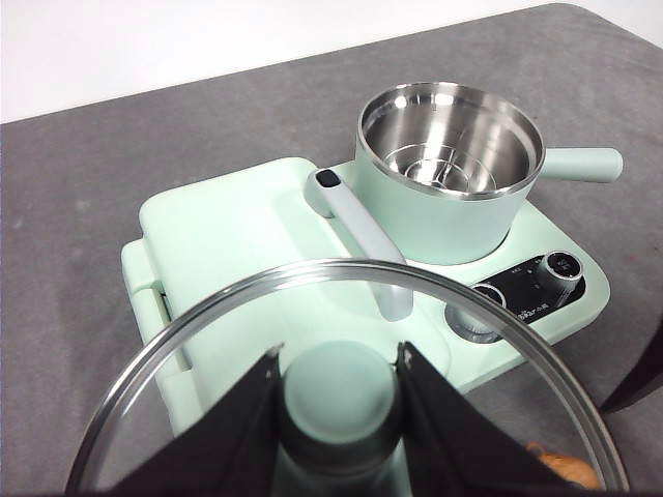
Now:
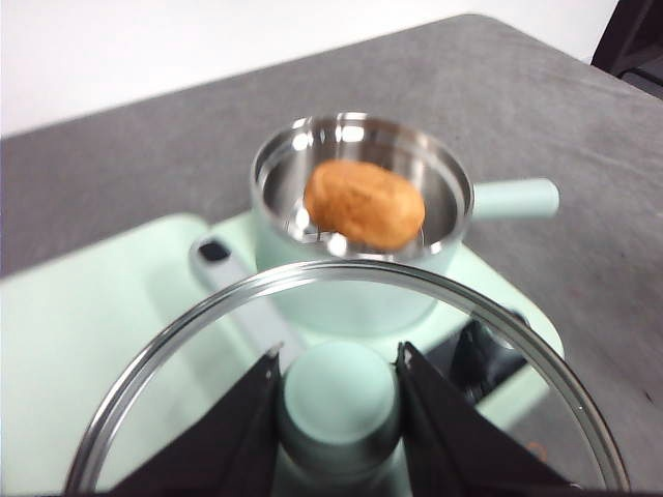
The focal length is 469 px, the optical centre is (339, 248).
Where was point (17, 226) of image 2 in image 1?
[157, 162]
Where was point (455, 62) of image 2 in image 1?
[540, 48]
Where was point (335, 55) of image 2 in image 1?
[425, 37]
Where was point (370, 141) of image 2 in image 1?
[457, 106]
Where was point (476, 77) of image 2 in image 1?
[559, 63]
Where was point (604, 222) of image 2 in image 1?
out of view
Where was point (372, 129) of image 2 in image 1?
[459, 97]
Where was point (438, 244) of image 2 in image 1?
[508, 189]
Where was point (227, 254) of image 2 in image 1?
[338, 181]
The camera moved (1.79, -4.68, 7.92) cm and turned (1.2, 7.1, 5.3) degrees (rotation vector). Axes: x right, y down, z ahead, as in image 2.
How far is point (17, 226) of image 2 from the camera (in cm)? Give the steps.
Same point in image 1: (157, 162)
Lens distortion: small
With the camera's turn undone = (157, 162) rotated by (-1.2, -7.1, -5.3) degrees = (80, 188)
Disparity in x = 80 - 17 = 63 px
Pixels from centre = 80 - 339 = -259 px
Depth = (focal length × move right - pixels from centre × move ahead) / disparity = (469 × 1.79 - (-259) × 7.92) / 63 = (839.51 - (-2051.28)) / 63 = 2890.79 / 63 = 45.9 cm
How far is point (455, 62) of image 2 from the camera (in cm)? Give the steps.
Same point in image 1: (540, 48)
Lens distortion: small
With the camera's turn undone = (540, 48) rotated by (-1.2, -7.1, -5.3) degrees = (455, 53)
Disparity in y = 53 - 62 = -9 px, too small to triangulate
Estimated depth ≈ 77.6 cm
